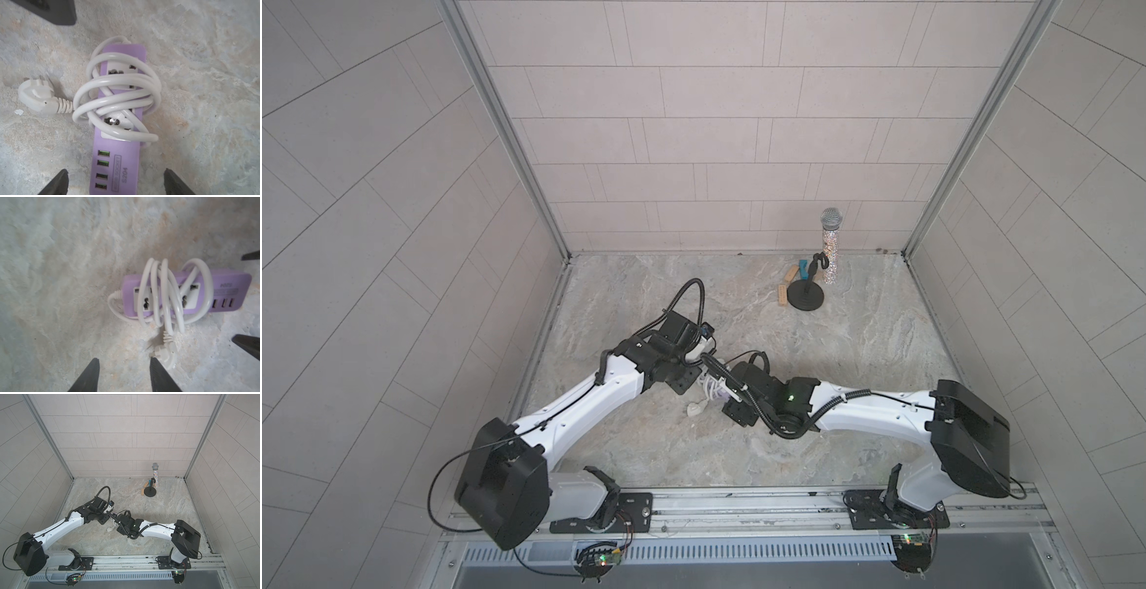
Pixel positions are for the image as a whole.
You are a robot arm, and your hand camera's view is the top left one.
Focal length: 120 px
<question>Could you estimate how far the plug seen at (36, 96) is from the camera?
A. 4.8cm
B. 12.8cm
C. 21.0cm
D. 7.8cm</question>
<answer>B</answer>
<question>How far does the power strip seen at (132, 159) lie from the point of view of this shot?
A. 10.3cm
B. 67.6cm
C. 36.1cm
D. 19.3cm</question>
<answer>A</answer>
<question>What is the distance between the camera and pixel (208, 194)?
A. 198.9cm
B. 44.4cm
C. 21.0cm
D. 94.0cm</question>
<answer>C</answer>
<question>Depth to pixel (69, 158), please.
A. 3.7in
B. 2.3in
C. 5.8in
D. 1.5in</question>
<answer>C</answer>
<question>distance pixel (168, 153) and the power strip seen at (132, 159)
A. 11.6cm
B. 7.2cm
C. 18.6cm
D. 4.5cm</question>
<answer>A</answer>
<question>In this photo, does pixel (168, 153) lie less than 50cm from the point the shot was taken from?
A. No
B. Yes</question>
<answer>B</answer>
